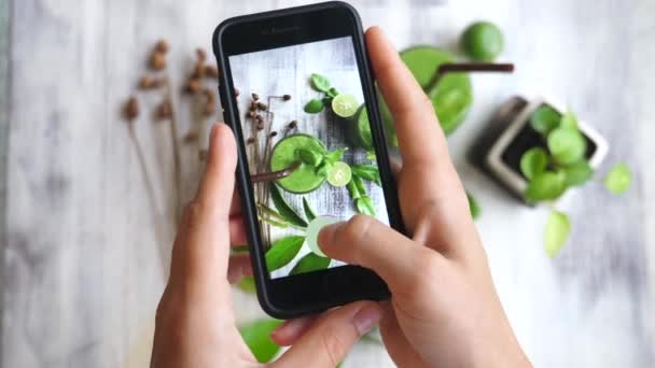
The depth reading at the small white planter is 93.1cm.
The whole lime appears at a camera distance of 95.9cm.
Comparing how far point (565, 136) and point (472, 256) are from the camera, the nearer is point (472, 256).
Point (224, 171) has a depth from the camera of 76.6cm.
